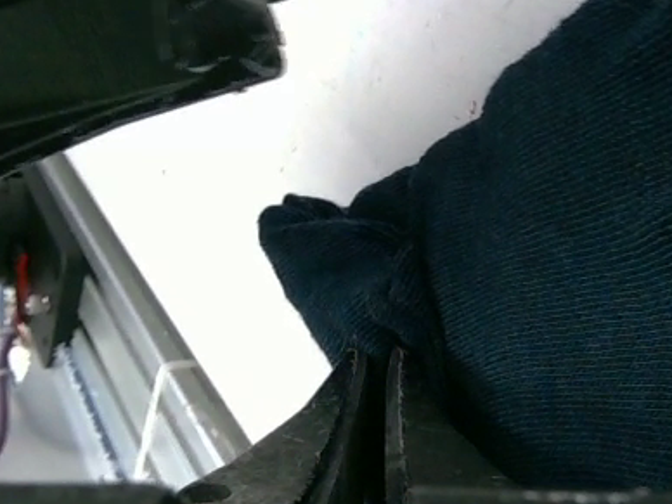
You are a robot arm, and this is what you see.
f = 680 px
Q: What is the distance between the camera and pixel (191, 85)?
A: 4.5 in.
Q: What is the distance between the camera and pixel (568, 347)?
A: 4.1 in.
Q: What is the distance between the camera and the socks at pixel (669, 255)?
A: 3.6 in.
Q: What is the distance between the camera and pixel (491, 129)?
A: 4.8 in.
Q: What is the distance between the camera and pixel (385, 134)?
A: 6.6 in.
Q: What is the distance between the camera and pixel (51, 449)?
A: 15.3 in.
